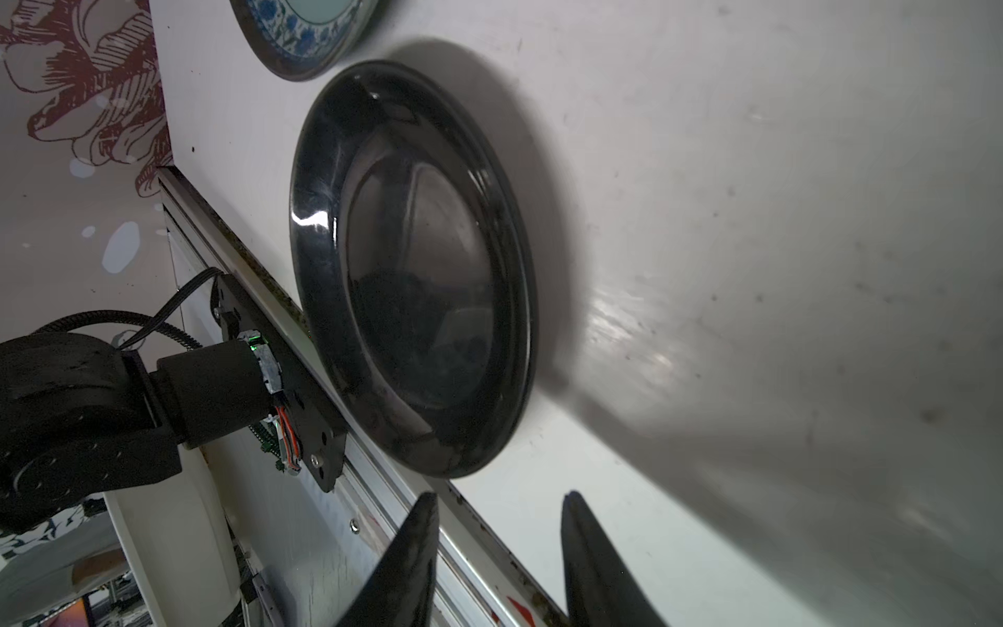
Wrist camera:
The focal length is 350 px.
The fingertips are 3.4 centimetres off the table.
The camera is 9.3 centimetres above the table.
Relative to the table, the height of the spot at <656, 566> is 0.0 centimetres.
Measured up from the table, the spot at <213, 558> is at 4.6 centimetres.
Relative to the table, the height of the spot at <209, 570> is 5.4 centimetres.
